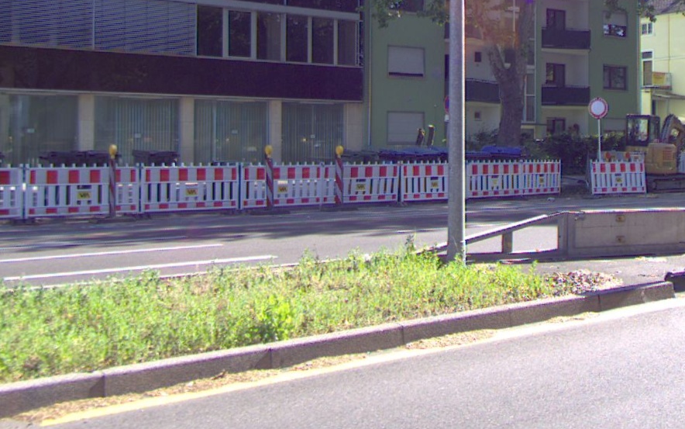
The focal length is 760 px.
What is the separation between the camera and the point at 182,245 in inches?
402

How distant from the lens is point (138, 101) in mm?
27857

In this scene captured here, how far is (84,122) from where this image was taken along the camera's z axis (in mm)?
26525

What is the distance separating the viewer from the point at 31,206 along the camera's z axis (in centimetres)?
1501

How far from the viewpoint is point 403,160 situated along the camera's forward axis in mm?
19374

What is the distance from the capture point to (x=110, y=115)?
2736cm

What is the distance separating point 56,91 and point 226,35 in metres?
10.4

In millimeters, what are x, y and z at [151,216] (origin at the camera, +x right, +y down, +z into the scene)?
(-3869, 4, 15786)

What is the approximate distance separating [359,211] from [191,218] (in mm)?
3389

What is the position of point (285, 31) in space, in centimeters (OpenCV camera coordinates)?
(-274, -848, 3630)

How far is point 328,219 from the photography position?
1404cm

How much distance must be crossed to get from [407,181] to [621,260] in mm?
11413

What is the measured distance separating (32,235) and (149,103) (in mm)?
16851

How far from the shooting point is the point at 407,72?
109ft

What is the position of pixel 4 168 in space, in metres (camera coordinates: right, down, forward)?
(-6.40, -0.86, 14.77)

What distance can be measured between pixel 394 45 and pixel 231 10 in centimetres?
739

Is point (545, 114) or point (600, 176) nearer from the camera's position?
point (600, 176)

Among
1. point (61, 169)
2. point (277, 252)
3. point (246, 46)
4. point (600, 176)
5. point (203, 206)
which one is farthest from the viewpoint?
point (246, 46)

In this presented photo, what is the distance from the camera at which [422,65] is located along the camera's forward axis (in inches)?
1324

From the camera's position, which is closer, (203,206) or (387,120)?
(203,206)

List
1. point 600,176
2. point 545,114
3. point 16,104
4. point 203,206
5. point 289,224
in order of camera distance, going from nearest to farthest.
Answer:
point 289,224
point 203,206
point 600,176
point 16,104
point 545,114

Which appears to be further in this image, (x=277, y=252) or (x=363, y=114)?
(x=363, y=114)

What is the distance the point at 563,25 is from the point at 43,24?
1039 inches
